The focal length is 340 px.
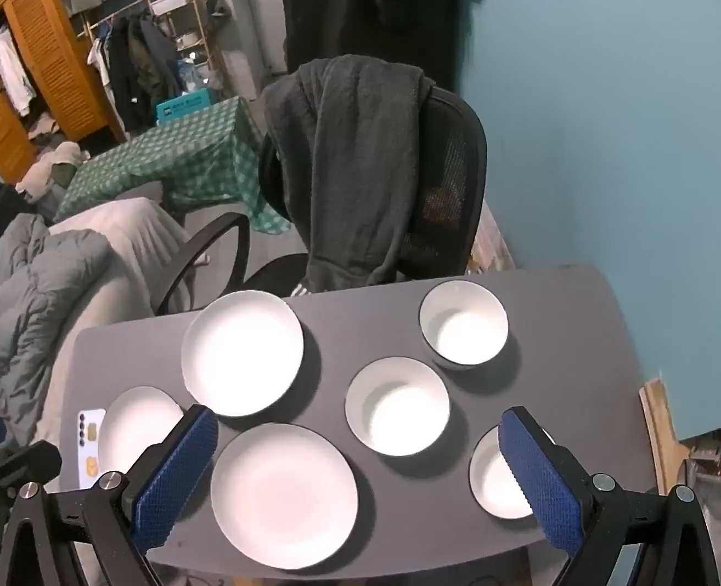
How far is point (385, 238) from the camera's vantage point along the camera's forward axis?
595 millimetres

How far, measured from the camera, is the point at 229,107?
4.618 ft

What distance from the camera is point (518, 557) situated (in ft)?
2.414

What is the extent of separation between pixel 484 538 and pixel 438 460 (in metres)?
0.115

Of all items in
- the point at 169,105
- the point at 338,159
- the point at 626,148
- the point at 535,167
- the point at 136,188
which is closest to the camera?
the point at 626,148

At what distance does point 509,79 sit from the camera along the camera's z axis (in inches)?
23.58

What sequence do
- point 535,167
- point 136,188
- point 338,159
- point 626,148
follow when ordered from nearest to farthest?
point 626,148
point 338,159
point 535,167
point 136,188

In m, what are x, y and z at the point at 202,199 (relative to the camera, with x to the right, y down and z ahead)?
(-0.777, -0.469, 1.493)

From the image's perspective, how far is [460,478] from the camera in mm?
330

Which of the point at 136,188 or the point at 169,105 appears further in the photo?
the point at 169,105

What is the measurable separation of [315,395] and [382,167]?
353 millimetres

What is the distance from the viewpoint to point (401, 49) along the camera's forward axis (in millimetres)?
782

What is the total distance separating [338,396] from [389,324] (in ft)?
0.373

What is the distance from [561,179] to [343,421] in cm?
57.0

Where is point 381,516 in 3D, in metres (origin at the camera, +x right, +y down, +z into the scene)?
(0.023, 0.246, 0.314)

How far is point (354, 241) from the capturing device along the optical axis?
2.073ft

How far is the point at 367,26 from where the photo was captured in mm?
707

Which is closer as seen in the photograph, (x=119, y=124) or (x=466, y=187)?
(x=466, y=187)

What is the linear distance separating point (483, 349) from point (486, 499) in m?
0.178

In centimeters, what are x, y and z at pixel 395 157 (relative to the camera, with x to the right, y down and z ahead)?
(5.3, -20.8, 48.4)

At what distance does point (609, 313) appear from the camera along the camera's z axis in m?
0.422

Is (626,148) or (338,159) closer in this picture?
(626,148)

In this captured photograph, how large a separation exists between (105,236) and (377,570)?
42.65 inches
